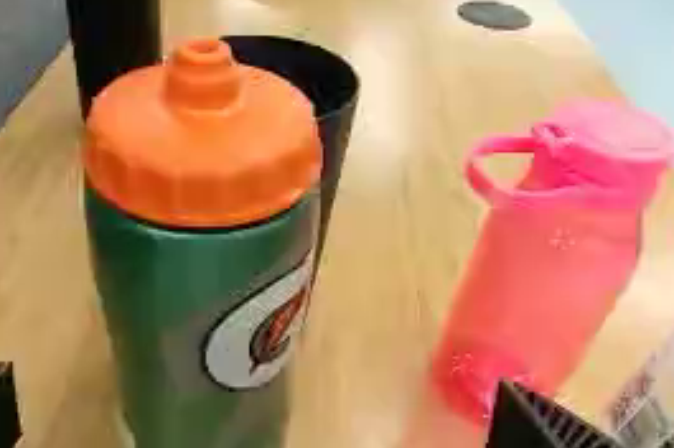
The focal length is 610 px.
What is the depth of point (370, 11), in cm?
76.7
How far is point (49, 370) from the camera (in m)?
0.35
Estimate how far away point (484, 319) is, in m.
0.30
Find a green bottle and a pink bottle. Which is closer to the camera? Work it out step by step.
Green bottle: pixel (207, 357), depth ≈ 19.4 cm
Pink bottle: pixel (550, 253), depth ≈ 26.1 cm
Compare the depths: 19.4 < 26.1
Closer: green bottle
